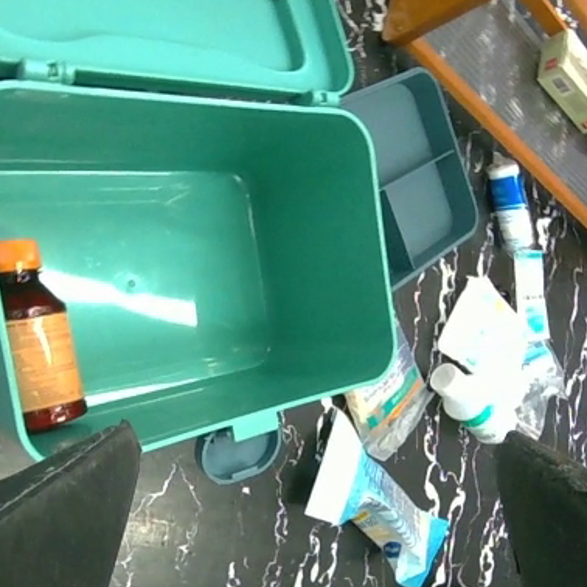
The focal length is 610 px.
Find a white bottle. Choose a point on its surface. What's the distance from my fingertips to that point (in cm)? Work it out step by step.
Where the fingertips would meet: at (313, 434), depth ≈ 14.9 cm
White bottle: at (468, 398), depth ≈ 55.6 cm
Ahead = object depth - fingertip depth = 55.6 - 14.9 = 40.7 cm
Right of the fingertips ≈ 13.6 cm
Down from the fingertips ≈ 1.9 cm
Total distance = √(ahead² + right² + down²) = √(40.7² + 13.6² + 1.9²) = 43.0 cm
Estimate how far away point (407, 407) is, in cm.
53.9
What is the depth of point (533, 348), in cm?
65.9
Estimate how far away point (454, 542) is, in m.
0.605
